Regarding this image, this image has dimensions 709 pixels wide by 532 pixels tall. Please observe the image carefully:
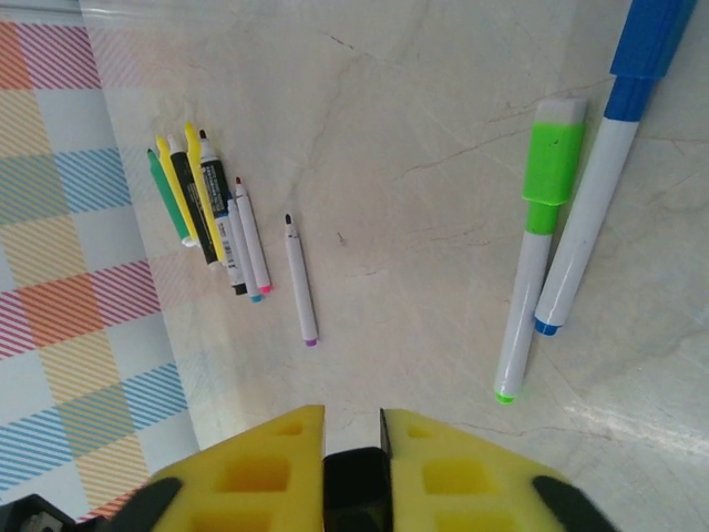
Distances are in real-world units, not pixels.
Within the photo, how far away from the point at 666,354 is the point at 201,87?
1.123 ft

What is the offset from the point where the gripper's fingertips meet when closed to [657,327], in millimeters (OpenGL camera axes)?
(91, 17, -37)

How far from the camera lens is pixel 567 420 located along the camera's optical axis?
0.162 metres

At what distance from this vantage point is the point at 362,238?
23.0 cm

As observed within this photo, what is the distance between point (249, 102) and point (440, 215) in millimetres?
170

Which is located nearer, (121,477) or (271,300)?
(271,300)

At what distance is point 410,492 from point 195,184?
1.217ft

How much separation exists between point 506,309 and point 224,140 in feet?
0.823

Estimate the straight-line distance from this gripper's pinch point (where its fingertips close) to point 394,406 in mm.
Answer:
161

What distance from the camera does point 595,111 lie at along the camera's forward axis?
128 mm

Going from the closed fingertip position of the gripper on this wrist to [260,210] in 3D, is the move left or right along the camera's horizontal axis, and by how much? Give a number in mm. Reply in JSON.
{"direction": "left", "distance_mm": 65}

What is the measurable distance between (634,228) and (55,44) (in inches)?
29.70

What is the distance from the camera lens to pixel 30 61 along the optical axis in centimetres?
59.1

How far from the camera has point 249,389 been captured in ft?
1.415

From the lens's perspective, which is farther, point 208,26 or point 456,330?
point 208,26

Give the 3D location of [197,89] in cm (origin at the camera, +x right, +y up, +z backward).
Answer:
(-12.1, 14.2, -34.5)

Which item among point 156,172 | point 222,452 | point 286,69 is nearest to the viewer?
point 222,452

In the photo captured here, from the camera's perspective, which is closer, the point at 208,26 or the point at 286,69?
the point at 286,69

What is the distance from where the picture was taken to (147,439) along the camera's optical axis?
69.2 cm

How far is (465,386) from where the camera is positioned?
19.8 cm

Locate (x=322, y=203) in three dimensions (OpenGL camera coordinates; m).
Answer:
(-0.015, 0.037, -0.250)

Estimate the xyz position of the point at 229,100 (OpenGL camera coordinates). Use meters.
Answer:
(-0.085, 0.118, -0.307)

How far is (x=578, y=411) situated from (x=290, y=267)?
183mm

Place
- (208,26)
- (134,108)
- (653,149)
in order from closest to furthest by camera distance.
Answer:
(653,149) < (208,26) < (134,108)

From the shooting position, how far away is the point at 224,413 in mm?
528

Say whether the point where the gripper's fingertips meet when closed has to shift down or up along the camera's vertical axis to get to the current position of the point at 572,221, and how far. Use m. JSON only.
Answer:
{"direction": "up", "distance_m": 0.049}

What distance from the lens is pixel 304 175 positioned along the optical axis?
0.258m
